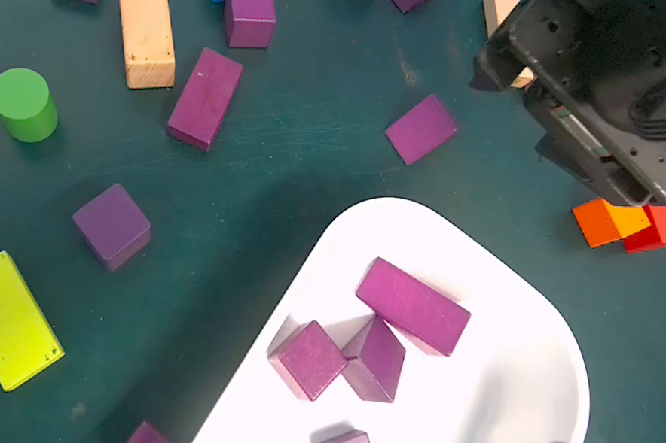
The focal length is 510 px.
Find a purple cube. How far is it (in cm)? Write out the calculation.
Location: (113, 224)
Edge pixels: (93, 199), (134, 253)
Apparent span = √((134 − 93)² + (253 − 199)²) = 68 px
Real span ≈ 3.4 cm
Distance = focal length × real span / apparent span = 510 × 3.4 / 68 = 25.5 cm
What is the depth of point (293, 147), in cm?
33.5
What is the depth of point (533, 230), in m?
0.361
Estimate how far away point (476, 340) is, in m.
0.321
